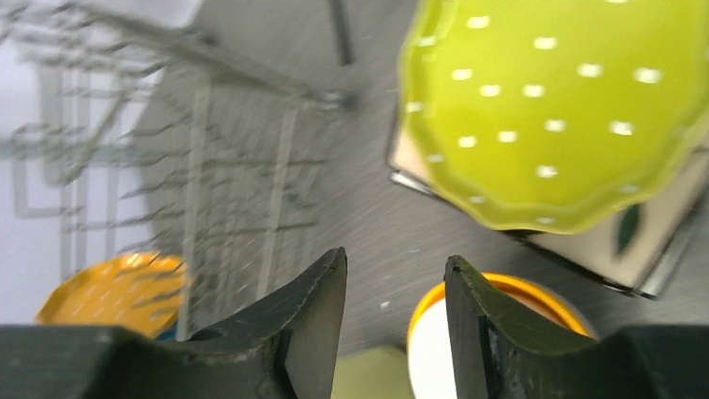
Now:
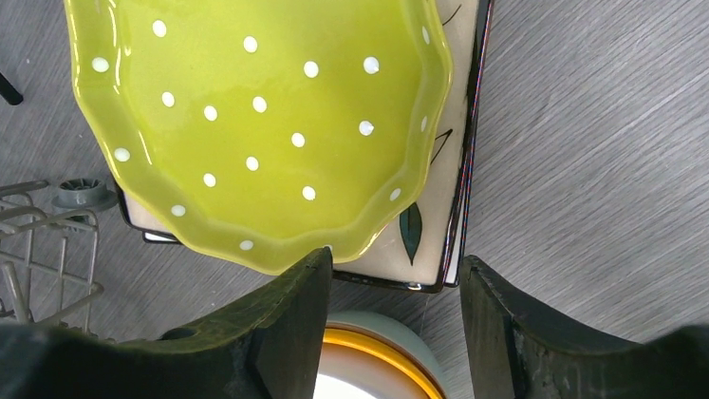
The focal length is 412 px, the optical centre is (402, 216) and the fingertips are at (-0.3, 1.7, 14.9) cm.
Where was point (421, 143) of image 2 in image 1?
[672, 152]
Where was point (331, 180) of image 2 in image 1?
[569, 166]
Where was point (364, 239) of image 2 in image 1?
[581, 222]
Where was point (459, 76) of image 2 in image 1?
out of view
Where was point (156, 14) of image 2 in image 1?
[484, 11]
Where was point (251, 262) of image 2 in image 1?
[477, 213]
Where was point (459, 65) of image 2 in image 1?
out of view
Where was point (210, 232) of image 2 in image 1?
[451, 181]
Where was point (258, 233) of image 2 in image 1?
[489, 193]
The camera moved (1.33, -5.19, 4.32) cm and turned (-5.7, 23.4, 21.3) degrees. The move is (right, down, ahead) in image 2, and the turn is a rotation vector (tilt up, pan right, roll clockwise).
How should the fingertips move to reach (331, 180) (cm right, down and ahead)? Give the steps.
Same point in image 1: (569, 166)
Lens distortion: small
Corrected for the turn = (569, 166) rotated by (5.7, -23.4, -21.3) degrees = (362, 104)
Shift in y = 104 - 180 = -76 px
Pixels from centre = 104 - 216 = -112 px
Depth = (focal length * move down - pixels from centre * move ahead) / shift = (412 * (-5.19) - (-112) * 4.32) / (-76) = (-2138.28 - (-483.84)) / (-76) = -1654.44 / (-76) = 21.8 cm
Right of the camera = (x - centre x) * depth / focal length = (331 - 402) * 21.8 / 412 = -3.8 cm
Down from the camera = (y - centre y) * depth / focal length = (180 - 216) * 21.8 / 412 = -1.9 cm
Offset = (right, down, depth) - fingertips = (-3.8, -1.9, 21.8) - (-0.3, 1.7, 14.9) = (-3.5, -3.6, 6.9) cm
Between the fingers? no
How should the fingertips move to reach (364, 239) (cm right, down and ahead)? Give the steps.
Same point in image 1: (581, 222)
Lens distortion: small
Corrected for the turn = (581, 222) rotated by (5.7, -23.4, -21.3) degrees = (390, 151)
Shift in y = 151 - 239 = -88 px
Pixels from centre = 151 - 216 = -65 px
Depth = (focal length * move down - pixels from centre * move ahead) / shift = (412 * (-5.19) - (-65) * 4.32) / (-88) = (-2138.28 - (-280.8)) / (-88) = -1857.48 / (-88) = 21.1 cm
Right of the camera = (x - centre x) * depth / focal length = (364 - 402) * 21.1 / 412 = -1.9 cm
Down from the camera = (y - centre y) * depth / focal length = (239 - 216) * 21.1 / 412 = 1.2 cm
Offset = (right, down, depth) - fingertips = (-1.9, 1.2, 21.1) - (-0.3, 1.7, 14.9) = (-1.6, -0.5, 6.2) cm
Between the fingers? no
